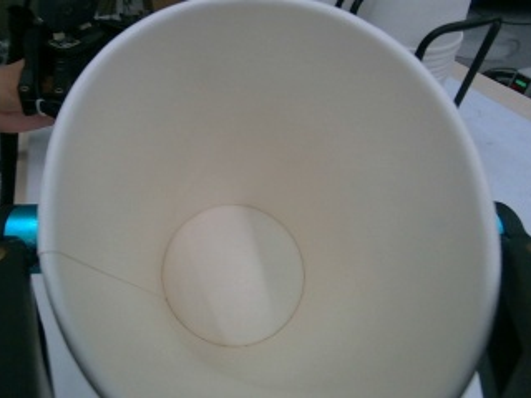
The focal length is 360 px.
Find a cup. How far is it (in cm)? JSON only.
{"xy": [261, 206], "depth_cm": 12.2}
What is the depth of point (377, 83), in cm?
8.0
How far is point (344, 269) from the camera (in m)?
0.10
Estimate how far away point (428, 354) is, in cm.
6.6
